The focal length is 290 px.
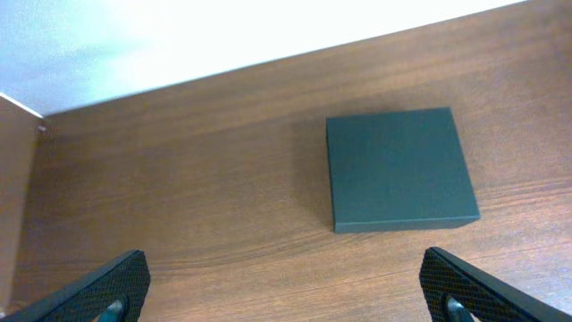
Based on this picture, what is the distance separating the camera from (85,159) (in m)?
0.622

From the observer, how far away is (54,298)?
6.3cm

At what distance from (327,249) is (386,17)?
0.488 metres

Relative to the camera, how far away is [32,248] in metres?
0.563

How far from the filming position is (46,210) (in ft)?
1.933

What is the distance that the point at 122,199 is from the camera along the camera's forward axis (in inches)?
22.66

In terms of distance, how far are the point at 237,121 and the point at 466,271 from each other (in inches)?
22.34

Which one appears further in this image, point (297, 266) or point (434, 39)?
point (434, 39)

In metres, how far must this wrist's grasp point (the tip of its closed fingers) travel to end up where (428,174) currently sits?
0.400

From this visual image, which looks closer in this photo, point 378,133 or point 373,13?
point 378,133

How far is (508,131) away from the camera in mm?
529

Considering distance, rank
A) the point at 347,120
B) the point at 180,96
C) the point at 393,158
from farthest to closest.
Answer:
the point at 180,96 → the point at 347,120 → the point at 393,158

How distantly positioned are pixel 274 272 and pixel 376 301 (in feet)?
0.555

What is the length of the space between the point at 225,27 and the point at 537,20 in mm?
652

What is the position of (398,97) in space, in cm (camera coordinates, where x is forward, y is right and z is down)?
(58.3, 22.4, -13.0)

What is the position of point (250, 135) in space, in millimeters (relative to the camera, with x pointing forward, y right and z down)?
(594, -74, -53)

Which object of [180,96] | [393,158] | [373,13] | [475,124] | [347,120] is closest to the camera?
[393,158]

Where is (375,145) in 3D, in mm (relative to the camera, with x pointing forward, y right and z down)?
(460, 141, -26)

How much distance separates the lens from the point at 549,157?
0.503 m

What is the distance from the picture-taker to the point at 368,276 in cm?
47.0

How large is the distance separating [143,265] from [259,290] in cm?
42.8

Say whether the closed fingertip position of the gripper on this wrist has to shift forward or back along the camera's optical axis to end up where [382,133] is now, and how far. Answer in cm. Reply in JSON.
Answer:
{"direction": "forward", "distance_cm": 37.1}

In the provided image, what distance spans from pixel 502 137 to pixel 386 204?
11.40 inches

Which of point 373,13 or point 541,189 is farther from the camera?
point 373,13

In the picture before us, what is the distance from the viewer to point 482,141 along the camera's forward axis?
0.528m

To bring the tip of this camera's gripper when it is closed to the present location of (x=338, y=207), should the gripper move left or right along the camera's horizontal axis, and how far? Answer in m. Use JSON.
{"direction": "right", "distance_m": 0.077}

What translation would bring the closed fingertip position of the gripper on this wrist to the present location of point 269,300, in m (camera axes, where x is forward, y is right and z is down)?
(0.380, -0.028, 0.194)
